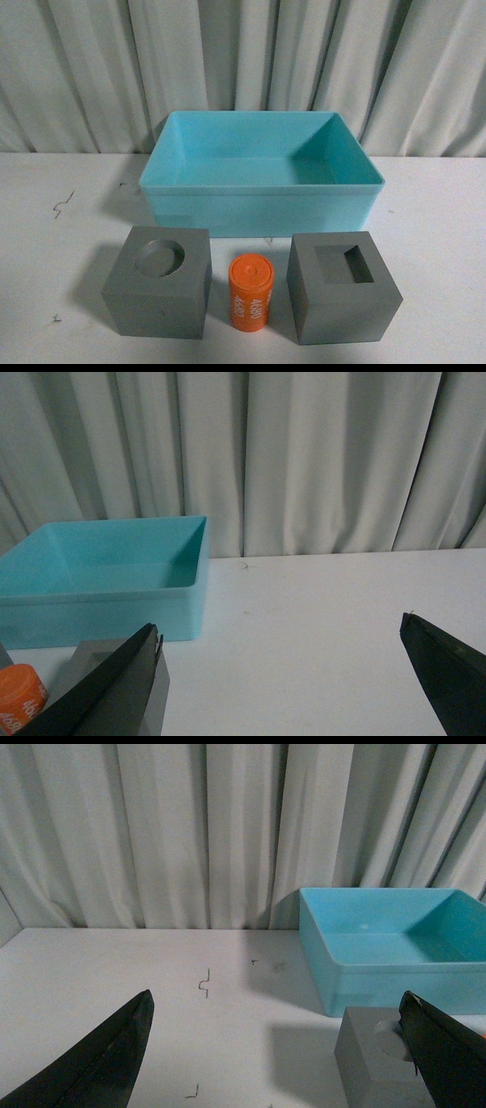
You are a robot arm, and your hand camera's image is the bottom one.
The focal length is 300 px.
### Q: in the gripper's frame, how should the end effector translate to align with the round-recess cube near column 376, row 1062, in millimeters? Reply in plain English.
Lining the jaws up with the round-recess cube near column 376, row 1062 requires a translation of 115 mm to the right and 175 mm down.

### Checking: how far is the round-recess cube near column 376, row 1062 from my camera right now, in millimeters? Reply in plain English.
The z-distance from the camera to the round-recess cube near column 376, row 1062 is 278 mm.

